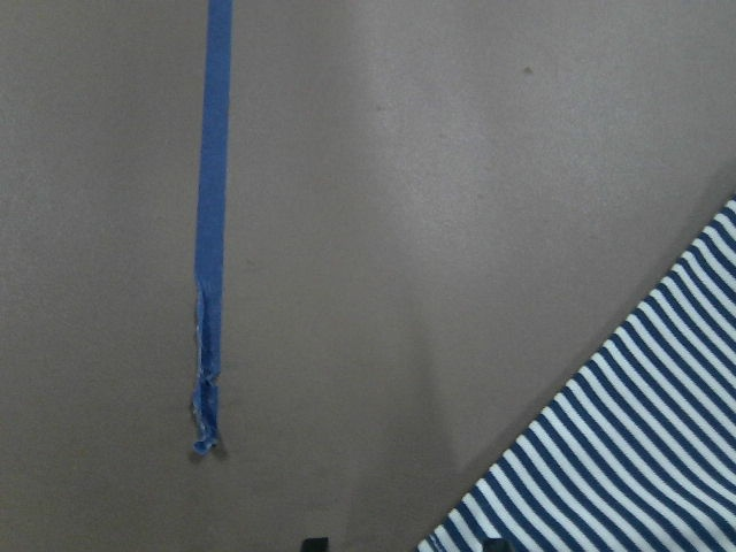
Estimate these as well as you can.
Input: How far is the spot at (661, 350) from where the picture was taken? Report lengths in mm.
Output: 181 mm.
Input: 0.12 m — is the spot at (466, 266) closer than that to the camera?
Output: No.
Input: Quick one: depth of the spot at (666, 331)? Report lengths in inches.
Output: 7.2 in.
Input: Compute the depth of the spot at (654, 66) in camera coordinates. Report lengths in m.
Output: 0.211 m.
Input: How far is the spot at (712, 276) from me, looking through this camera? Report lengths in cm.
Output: 18.7 cm.
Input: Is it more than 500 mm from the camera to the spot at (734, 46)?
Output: No.
